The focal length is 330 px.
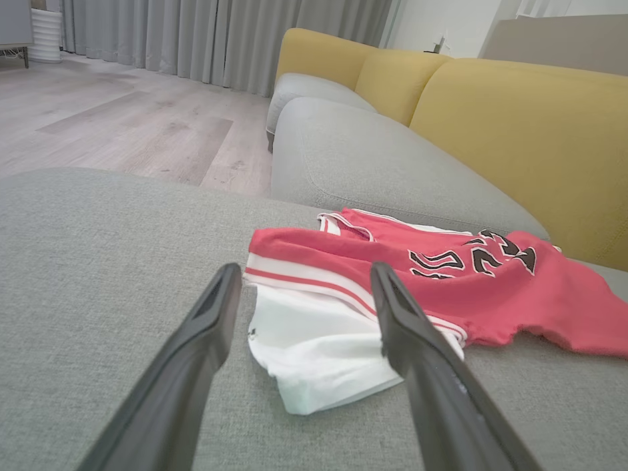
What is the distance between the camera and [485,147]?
1.029 meters

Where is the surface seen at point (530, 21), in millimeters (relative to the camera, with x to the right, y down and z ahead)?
(909, -904, 1384)

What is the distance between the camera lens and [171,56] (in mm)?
3175

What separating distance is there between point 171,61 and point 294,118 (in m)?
2.790

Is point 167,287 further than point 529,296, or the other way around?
point 529,296

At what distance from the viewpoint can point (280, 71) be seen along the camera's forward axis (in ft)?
9.231

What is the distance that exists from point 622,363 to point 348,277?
0.242 metres

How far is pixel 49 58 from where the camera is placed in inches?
95.36

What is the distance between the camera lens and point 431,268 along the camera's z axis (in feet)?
0.968

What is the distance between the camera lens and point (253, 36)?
10.471 ft

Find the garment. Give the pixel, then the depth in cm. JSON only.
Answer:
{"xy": [512, 289], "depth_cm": 28.1}

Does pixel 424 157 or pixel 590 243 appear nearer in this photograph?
pixel 590 243

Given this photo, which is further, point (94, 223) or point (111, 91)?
point (111, 91)

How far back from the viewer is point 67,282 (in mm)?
199

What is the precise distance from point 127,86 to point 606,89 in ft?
8.994

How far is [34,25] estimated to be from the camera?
2228mm

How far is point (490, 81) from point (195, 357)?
4.265 ft

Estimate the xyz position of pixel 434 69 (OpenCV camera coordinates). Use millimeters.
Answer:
(551, -758, 1520)
